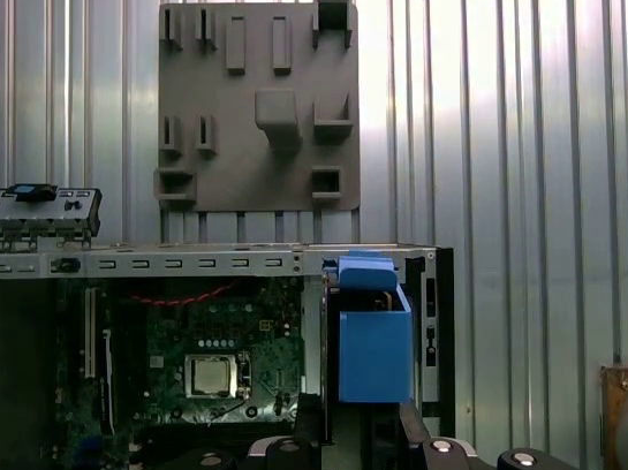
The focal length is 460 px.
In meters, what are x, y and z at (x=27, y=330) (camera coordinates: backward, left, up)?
(-0.413, 0.255, -0.084)

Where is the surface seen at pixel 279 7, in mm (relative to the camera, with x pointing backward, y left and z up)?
(-467, 36, 236)

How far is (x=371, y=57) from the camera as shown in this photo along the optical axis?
18.83 inches

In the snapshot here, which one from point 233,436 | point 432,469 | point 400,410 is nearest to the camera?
point 432,469

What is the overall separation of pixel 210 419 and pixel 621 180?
1.641 feet

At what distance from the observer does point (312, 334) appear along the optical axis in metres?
0.462

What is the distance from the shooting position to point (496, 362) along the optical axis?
0.477 metres

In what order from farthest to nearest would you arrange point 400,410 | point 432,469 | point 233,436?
point 233,436, point 400,410, point 432,469

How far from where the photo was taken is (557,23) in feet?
1.567

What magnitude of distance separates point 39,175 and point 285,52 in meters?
0.285

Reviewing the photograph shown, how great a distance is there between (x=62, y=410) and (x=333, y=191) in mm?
344

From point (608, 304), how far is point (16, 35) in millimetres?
691

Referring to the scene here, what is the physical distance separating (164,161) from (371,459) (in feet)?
1.325

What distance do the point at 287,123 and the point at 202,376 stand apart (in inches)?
10.49

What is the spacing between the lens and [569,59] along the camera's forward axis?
1.567 feet

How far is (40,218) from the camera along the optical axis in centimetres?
34.4

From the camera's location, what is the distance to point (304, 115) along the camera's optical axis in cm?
46.8

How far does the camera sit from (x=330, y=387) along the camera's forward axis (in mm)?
130

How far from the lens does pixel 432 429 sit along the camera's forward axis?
12.16 inches

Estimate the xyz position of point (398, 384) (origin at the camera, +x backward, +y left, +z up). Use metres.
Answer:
(-0.122, -0.023, -0.040)

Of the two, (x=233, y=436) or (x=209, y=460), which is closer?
(x=209, y=460)

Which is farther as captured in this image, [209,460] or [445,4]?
[445,4]

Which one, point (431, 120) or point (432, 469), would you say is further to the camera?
point (431, 120)
